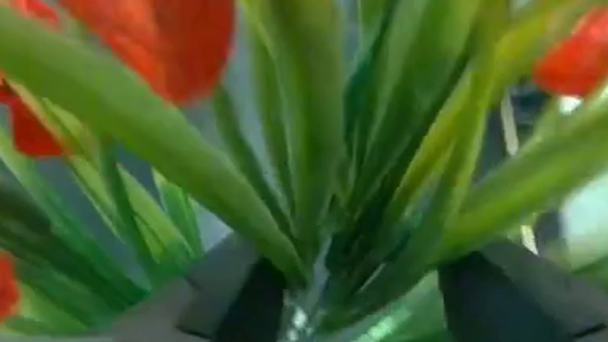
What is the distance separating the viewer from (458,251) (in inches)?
3.54

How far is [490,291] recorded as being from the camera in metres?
0.08

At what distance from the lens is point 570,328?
6.1cm

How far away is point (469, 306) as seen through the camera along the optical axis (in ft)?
0.28

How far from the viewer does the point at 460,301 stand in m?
0.09

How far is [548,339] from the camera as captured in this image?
63 mm
